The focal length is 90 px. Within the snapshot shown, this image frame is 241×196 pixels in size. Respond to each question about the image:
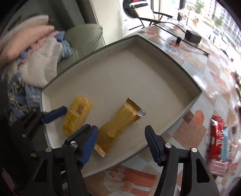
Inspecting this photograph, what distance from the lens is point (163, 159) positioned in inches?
2.32

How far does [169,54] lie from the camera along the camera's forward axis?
8.06 inches

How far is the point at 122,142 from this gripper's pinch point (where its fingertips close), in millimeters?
32

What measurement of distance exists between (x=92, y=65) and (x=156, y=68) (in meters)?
0.15

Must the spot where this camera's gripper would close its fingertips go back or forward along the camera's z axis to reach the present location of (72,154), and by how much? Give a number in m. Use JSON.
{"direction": "back", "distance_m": 0.071}

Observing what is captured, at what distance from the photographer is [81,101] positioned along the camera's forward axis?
0.530 feet

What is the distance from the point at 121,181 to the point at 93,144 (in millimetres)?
105

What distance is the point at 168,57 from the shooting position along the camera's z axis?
16.2 cm

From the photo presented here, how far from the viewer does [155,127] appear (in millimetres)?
147

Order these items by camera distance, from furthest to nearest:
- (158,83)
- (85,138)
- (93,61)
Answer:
(93,61), (158,83), (85,138)

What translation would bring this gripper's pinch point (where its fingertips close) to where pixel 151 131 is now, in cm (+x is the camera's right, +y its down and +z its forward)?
(3.2, -0.5, -3.6)

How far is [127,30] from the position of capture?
90.9cm

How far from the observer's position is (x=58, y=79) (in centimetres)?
17.6

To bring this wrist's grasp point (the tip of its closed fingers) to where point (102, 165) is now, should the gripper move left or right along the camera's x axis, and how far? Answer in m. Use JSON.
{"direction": "left", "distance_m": 0.033}

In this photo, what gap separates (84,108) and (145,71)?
145 millimetres

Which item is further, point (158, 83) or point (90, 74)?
point (90, 74)

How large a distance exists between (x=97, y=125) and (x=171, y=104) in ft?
0.47

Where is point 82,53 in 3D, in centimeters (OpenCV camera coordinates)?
(-22.1, -28.3, 43.8)

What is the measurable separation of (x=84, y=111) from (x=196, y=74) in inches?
10.89

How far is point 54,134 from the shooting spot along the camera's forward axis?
0.15 m

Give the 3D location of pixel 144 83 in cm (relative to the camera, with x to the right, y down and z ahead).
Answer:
(4.7, -3.8, 17.7)

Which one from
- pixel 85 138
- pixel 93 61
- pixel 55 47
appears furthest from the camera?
pixel 55 47

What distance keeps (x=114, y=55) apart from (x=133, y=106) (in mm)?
139

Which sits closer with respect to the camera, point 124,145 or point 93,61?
point 124,145

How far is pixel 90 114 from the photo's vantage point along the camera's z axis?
0.17 meters

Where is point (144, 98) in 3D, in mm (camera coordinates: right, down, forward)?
(43, -8, 167)
